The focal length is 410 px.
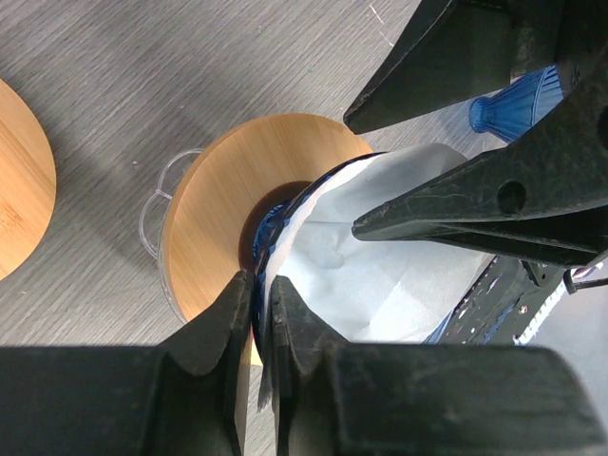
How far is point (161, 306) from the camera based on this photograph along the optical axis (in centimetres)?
26.0

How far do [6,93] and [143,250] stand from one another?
11.1cm

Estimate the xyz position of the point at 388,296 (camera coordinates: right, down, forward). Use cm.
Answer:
(3.2, 2.6, 16.1)

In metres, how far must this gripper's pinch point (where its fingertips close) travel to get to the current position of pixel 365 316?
0.043

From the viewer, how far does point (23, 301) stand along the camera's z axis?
217 mm

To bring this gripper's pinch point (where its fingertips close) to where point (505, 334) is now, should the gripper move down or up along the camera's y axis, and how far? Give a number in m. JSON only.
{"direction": "down", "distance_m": 0.097}

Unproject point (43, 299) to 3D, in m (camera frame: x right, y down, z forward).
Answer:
(-0.150, 0.041, 0.222)

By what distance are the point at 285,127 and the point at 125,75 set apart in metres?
0.113

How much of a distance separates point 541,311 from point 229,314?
49.5 centimetres

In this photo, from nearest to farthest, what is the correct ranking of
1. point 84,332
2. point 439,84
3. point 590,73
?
point 590,73 < point 439,84 < point 84,332

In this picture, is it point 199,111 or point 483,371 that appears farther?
point 199,111

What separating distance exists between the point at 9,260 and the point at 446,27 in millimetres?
213

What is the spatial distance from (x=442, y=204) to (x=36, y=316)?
0.737ft

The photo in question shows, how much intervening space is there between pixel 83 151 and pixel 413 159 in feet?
0.585

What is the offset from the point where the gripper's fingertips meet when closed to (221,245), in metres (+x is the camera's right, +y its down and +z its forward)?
(-0.019, -0.011, 0.024)

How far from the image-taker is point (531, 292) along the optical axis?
47.3 centimetres

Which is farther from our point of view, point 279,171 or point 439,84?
point 279,171

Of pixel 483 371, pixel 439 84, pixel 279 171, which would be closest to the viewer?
pixel 483 371

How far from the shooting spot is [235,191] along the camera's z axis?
0.171 meters

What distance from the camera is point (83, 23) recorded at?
0.209m

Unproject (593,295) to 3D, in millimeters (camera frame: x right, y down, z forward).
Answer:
(369, 87, 557)

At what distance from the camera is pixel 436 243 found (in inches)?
6.58

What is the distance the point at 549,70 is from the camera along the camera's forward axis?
0.294m

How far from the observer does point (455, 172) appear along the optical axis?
4.75 inches

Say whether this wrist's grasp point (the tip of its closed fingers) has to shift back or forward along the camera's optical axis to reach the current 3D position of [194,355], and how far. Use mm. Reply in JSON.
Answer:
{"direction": "back", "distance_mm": 76}

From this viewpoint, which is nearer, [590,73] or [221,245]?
[590,73]

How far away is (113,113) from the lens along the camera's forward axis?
0.225 meters
